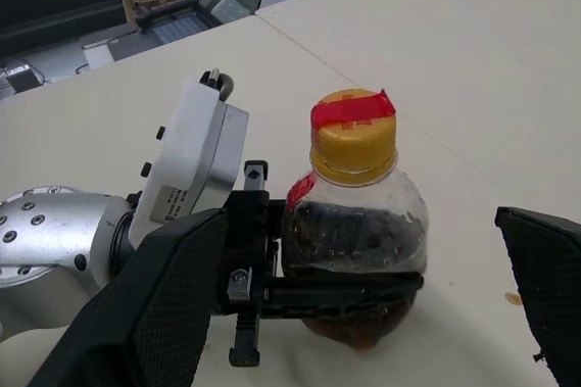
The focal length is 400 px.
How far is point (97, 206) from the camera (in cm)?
18.3
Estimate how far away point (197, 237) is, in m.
0.081
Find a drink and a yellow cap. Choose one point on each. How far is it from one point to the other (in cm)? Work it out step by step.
Drink: at (352, 233), depth ≈ 16.2 cm
Yellow cap: at (352, 132), depth ≈ 12.9 cm
Offset in the image plane ≈ 3.7 cm
Depth offset = 16.2 − 12.9 = 3.3 cm
Total distance = √(offset in the image plane² + depth offset²) = √(3.7² + 3.3²) = 5.0 cm
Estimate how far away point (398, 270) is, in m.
0.177
